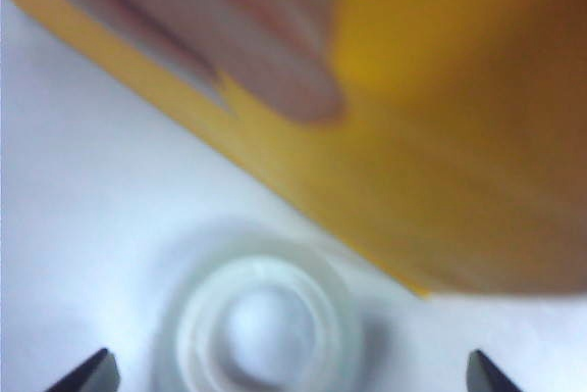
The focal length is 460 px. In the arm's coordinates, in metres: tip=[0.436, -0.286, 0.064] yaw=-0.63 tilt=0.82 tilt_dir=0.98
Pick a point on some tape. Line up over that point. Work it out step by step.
Tape: at (267, 333)
Spot straight below the gripper: (302, 348)
Offset right in the image ≈ -0.009 m
Offset up in the image ≈ 0.004 m
Image right, in the arm's axes = (cos(yaw), sin(yaw)) = (cos(-0.63), sin(-0.63)) = (0.808, -0.589)
Image up, in the arm's axes = (-sin(yaw), cos(yaw)) = (0.589, 0.808)
Move = offset right × image right + offset up × image up = -0.009 × (0.808, -0.589) + 0.004 × (0.589, 0.808) = (-0.005, 0.009) m
New position = tip + move = (0.436, -0.286) + (-0.005, 0.009) = (0.431, -0.277) m
Distance to move = √((-0.005)² + 0.009²) = 0.010 m
Already lined up (within 0.02 m)? 0.010 < 0.02, so yes
